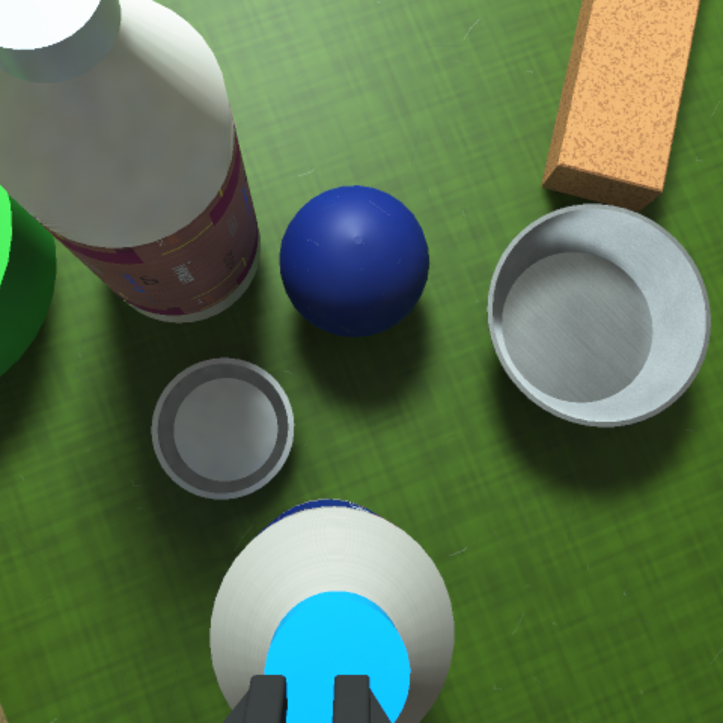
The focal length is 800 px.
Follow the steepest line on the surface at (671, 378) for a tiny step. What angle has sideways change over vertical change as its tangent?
19 degrees.

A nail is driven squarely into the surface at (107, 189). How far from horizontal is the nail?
28 degrees.

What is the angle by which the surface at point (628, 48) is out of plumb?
90 degrees.

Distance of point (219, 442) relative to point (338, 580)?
5 in.

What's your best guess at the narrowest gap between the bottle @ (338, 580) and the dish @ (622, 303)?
3 in.

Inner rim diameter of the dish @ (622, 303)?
3 in.

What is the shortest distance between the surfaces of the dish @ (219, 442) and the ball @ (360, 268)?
1 in.

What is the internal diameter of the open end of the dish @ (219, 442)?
2 in.

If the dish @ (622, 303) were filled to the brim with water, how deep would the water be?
1 in.

